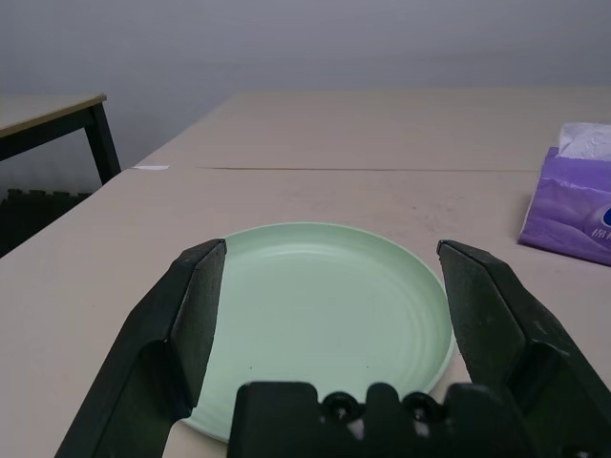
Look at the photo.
Question: Does the camera see point (149, 27) at a greater distance than the green plate at (325, 316)?
[A] Yes
[B] No
Answer: [A]

Question: Report the depth difference of point (516, 15) with respect to point (206, 135).
[A] 39.5 inches
[B] 22.5 inches
Answer: [B]

Question: is point (350, 19) more distant from the lens than point (502, 355)
[A] No
[B] Yes
Answer: [B]

Question: Point (228, 220) is how far from the camera?
[A] 24.4 inches
[B] 15.3 inches
Answer: [B]

Question: In this picture, how far from the camera is point (69, 247)?
[A] 14.0 inches
[B] 29.8 inches
Answer: [A]

